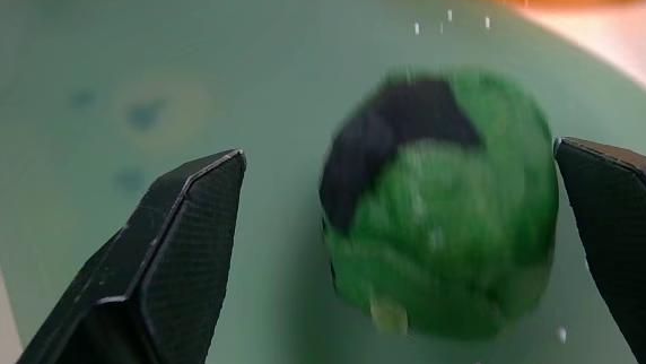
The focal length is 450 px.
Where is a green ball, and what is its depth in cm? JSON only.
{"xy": [441, 198], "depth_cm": 8.2}
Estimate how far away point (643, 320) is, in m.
0.070
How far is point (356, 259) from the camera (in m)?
0.090
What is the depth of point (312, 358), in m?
0.109
